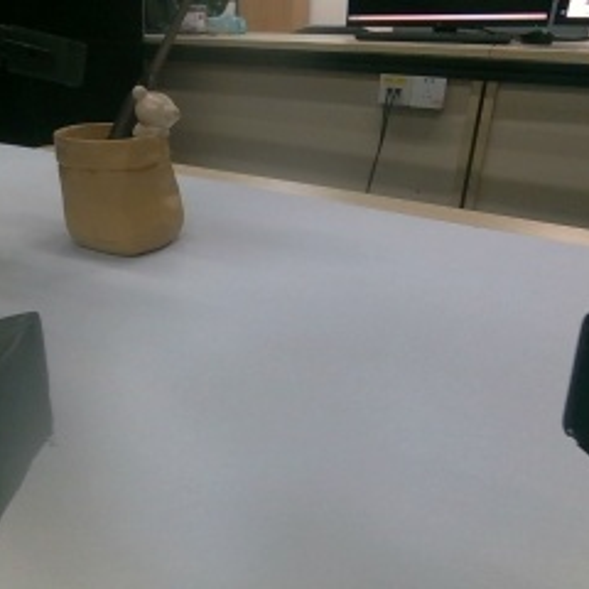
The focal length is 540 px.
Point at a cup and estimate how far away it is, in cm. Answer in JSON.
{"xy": [116, 190], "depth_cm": 34.6}
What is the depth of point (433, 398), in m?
0.234
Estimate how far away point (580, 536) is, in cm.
17.3
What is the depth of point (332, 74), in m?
1.473
